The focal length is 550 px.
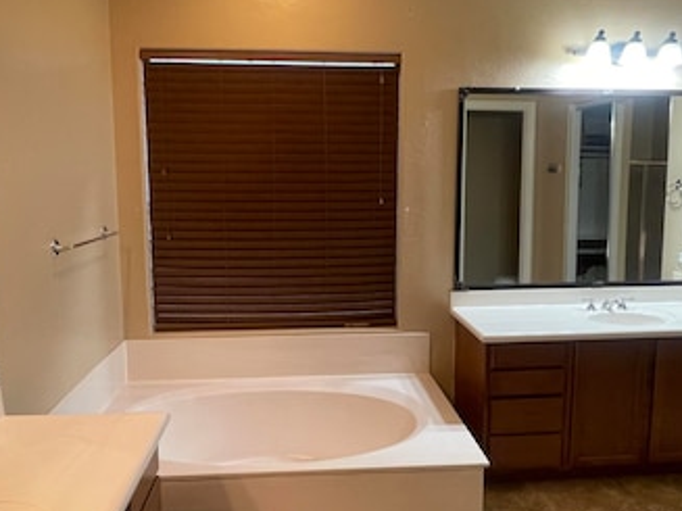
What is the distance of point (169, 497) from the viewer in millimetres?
2067

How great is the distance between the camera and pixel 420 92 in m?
2.78

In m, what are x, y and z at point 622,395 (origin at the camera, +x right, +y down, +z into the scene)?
(1.34, 0.66, 2.63)

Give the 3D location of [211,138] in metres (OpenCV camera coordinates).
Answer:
(-0.65, -0.59, 2.74)

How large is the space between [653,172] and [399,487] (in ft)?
7.13

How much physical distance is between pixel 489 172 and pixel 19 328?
2.22 metres

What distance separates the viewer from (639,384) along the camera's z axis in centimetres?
262

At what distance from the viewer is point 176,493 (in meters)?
2.06

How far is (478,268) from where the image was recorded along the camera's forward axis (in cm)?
295

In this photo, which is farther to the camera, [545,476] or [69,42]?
[545,476]

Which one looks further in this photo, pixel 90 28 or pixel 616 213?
pixel 616 213

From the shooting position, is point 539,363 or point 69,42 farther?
point 539,363

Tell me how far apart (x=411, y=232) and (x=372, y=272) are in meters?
0.30

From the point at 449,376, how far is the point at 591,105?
164 cm

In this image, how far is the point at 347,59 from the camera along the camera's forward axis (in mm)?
2715

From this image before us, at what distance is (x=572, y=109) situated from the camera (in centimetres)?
287

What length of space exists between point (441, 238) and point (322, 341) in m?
0.83

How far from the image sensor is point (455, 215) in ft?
9.45

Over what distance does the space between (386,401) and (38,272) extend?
1645 millimetres

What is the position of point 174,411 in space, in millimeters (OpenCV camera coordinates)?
(-807, 752, 2676)

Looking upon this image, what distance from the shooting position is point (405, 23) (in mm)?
2729
